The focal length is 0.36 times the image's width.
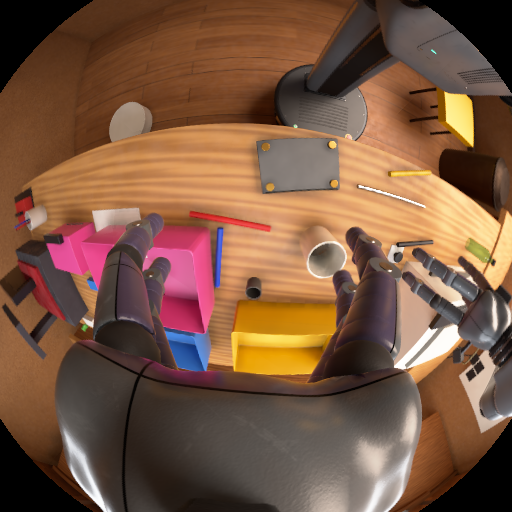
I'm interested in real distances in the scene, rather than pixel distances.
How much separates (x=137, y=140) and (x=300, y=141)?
398mm

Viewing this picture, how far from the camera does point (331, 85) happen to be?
1.896ft

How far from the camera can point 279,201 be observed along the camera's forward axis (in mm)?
407

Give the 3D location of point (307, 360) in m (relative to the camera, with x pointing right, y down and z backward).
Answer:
(0.202, 0.411, -0.618)

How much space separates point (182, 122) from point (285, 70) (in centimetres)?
85.0

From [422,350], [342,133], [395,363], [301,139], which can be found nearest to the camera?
[301,139]

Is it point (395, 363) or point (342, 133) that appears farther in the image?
point (342, 133)

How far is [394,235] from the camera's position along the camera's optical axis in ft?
1.405

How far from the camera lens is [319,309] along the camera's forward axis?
52.7 cm

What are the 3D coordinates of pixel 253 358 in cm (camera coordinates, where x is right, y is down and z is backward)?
(-1.0, 39.2, -62.3)

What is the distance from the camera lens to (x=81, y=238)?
1.285ft

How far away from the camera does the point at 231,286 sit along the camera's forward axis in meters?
0.533

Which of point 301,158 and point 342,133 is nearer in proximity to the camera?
point 301,158

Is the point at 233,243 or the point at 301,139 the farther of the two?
the point at 233,243

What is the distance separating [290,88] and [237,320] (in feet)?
3.849

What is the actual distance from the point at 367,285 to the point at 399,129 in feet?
5.799

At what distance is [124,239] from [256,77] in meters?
1.461

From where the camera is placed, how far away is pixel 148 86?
824mm

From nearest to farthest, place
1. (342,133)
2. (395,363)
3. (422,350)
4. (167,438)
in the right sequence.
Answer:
(167,438) < (422,350) < (395,363) < (342,133)

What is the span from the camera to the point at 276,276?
50.9 centimetres

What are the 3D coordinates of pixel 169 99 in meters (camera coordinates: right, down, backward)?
(-0.657, -1.188, -0.913)

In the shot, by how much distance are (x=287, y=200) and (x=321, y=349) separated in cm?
61.3

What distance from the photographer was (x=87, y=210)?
16.47 inches
